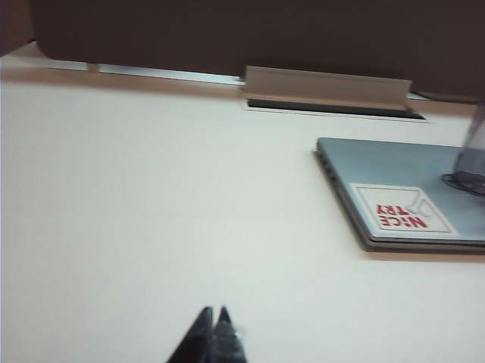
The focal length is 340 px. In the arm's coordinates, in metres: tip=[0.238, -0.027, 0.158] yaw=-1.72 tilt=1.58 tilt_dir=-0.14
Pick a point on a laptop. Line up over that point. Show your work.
Laptop: at (394, 162)
Spot straight below the gripper: below the picture
Error right in the picture ≈ 0.215 m
Error up in the picture ≈ 0.370 m
Picture right, in the arm's axes = (cos(yaw), sin(yaw)) = (cos(-1.72), sin(-1.72)) = (-0.149, -0.989)
Picture up, in the arm's axes = (-sin(yaw), cos(yaw)) = (0.989, -0.149)
Move = error right × picture right + error up × picture up = 0.215 × (-0.149, -0.989) + 0.370 × (0.989, -0.149) = (0.334, -0.268) m
Target = tip + move = (0.238, -0.027) + (0.334, -0.268) = (0.572, -0.295) m
Length of the move = √(0.334² + (-0.268)²) = 0.428 m
Lined up already (within 0.02 m)? 0.428 ≥ 0.02, so no
